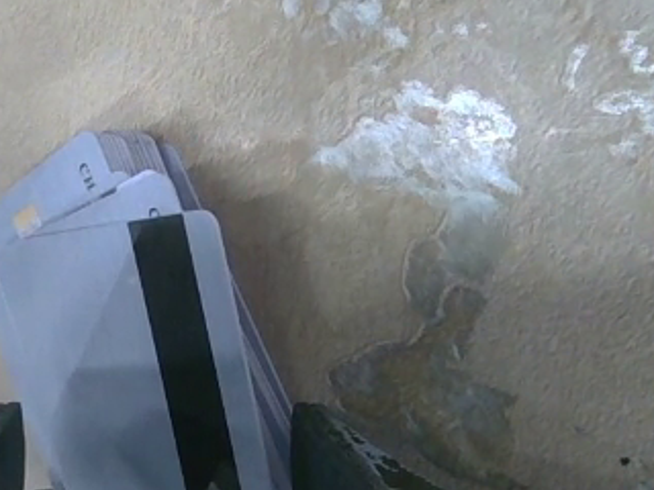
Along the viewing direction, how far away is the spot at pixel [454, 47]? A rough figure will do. 13 centimeters.
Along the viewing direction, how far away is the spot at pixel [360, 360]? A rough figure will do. 14 centimeters.
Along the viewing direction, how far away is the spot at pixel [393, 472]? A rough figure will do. 11 centimeters.
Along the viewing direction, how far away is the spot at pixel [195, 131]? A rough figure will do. 16 centimeters.
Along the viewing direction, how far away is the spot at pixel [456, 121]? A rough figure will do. 13 centimeters.
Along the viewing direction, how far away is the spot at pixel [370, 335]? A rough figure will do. 14 centimeters.
